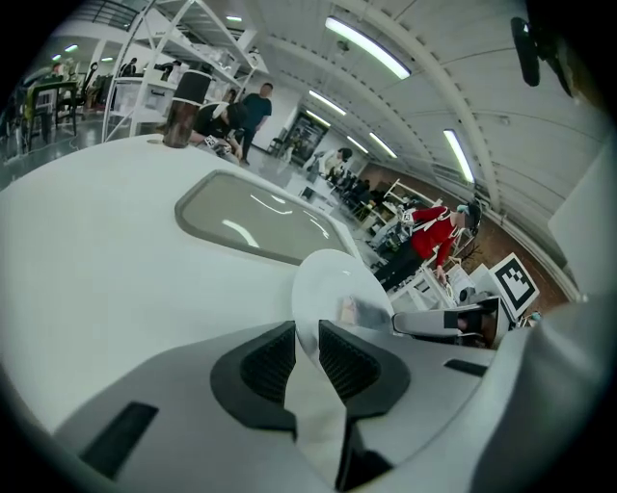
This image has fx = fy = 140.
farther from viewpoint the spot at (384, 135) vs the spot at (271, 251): the spot at (384, 135)
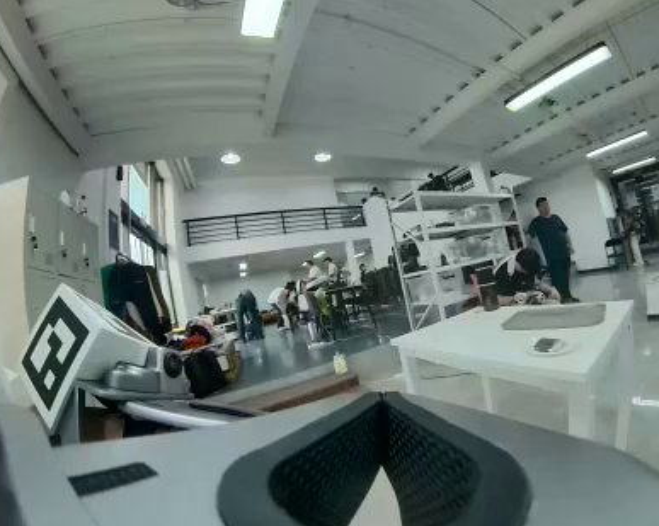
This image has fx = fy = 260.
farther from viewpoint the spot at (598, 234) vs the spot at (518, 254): the spot at (598, 234)
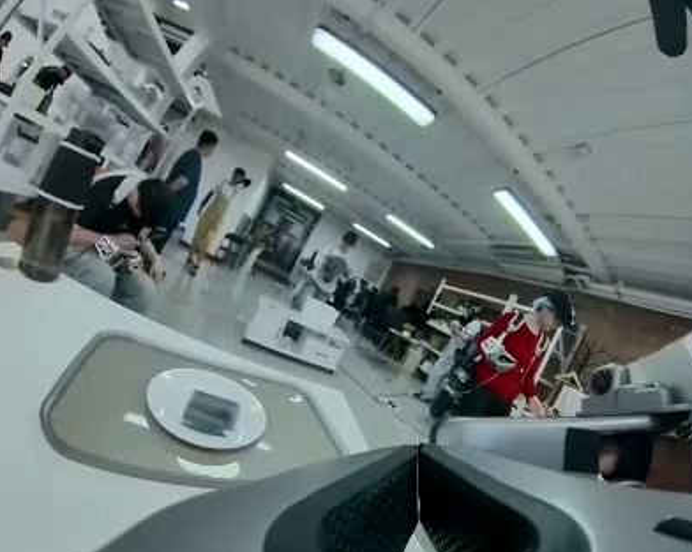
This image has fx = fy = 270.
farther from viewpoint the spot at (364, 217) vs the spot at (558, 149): the spot at (364, 217)
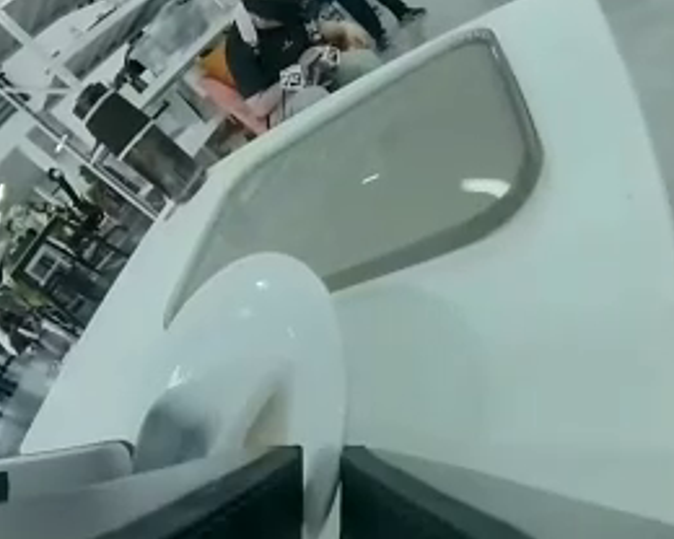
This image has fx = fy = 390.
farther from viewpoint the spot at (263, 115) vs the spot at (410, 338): the spot at (263, 115)
